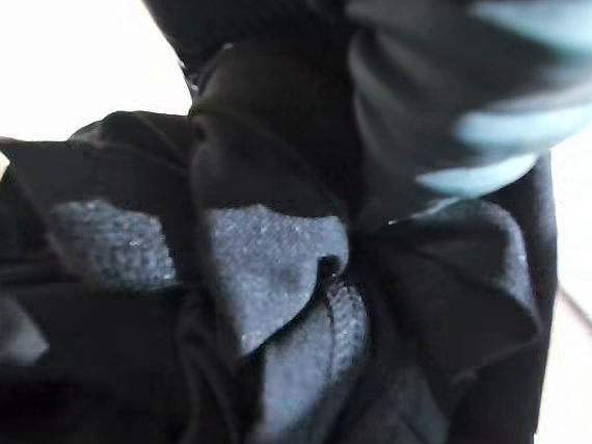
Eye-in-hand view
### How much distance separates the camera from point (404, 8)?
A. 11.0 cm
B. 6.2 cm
B.

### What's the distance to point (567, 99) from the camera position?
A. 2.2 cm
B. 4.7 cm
B.

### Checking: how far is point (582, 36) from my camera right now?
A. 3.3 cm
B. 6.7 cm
A.

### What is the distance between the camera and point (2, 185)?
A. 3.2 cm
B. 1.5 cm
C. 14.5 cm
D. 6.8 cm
D.

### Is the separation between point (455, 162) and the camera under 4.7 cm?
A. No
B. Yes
A.

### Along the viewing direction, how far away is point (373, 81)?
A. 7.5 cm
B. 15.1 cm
A.

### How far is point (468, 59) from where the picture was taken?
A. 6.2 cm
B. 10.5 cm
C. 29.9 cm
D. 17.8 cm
A.

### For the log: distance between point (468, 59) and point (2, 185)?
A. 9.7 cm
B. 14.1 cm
A.

